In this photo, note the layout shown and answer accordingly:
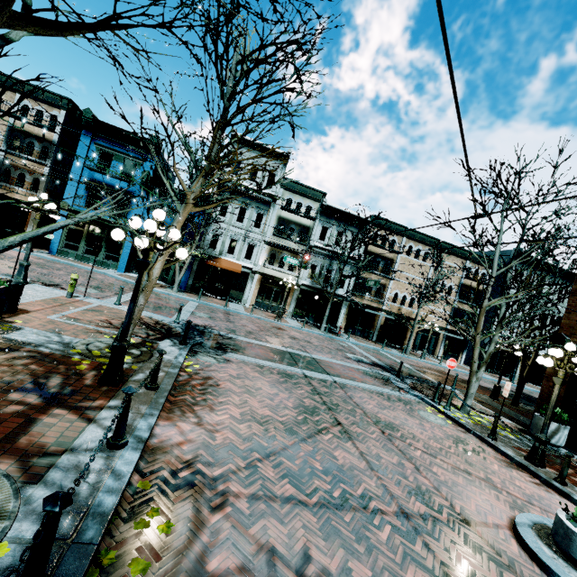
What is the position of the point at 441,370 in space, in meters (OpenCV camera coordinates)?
(12.25, 6.61, 23.12)

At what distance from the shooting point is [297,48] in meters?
7.05

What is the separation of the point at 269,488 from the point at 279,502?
0.95 feet

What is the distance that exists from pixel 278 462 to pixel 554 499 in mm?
7060

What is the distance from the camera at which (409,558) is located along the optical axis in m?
3.95

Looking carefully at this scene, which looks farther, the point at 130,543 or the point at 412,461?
the point at 412,461

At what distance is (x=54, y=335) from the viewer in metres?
7.43

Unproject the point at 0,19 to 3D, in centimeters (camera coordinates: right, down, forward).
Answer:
(-230, -215, 231)

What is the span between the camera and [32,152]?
2098 cm

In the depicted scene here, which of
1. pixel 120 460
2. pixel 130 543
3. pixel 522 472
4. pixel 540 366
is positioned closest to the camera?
pixel 130 543

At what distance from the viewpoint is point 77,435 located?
4223mm

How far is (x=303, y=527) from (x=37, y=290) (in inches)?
497

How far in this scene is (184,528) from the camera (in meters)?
3.42

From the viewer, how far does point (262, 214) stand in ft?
86.8

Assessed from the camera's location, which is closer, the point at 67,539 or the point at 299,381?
the point at 67,539

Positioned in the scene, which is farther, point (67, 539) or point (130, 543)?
point (130, 543)

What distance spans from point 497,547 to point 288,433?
12.8ft

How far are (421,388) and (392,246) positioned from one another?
17682 millimetres

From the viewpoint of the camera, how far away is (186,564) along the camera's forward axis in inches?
119

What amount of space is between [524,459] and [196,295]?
2166 cm

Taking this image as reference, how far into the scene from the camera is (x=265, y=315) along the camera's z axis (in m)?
24.4

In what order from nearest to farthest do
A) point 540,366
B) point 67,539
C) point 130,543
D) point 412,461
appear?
1. point 67,539
2. point 130,543
3. point 412,461
4. point 540,366

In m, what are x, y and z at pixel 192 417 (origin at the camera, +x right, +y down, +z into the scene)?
(-1.93, 2.61, 5.81)
